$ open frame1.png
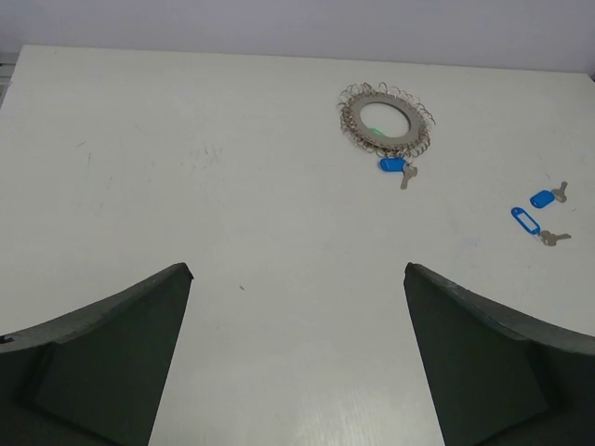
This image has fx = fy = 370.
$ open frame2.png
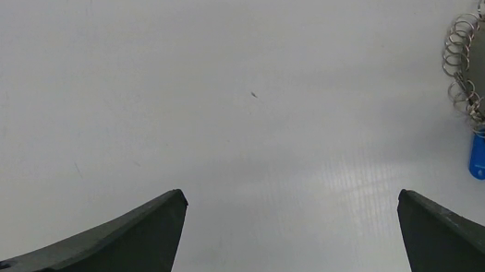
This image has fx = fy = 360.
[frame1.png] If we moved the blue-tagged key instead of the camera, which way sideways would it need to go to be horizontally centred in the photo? Left.
